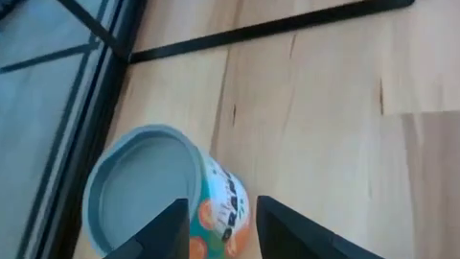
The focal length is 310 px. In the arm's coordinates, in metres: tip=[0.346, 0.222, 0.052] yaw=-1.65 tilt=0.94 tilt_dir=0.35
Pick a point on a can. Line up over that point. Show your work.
Can: at (152, 171)
Where the gripper would land: (274, 242)
Error right in the image ≈ -0.040 m
Error up in the image ≈ 0.030 m
Image right, in the arm's axes = (cos(yaw), sin(yaw)) = (cos(-1.65), sin(-1.65)) = (-0.079, -0.997)
Image up, in the arm's axes = (-sin(yaw), cos(yaw)) = (0.997, -0.079)
Move = error right × image right + error up × image up = -0.040 × (-0.079, -0.997) + 0.030 × (0.997, -0.079) = (0.033, 0.038) m
Target = tip + move = (0.346, 0.222) + (0.033, 0.038) = (0.379, 0.260) m
Distance to move = √(0.033² + 0.038²) = 0.050 m
Lined up before the move (within 0.02 m)? 0.050 ≥ 0.02, so no
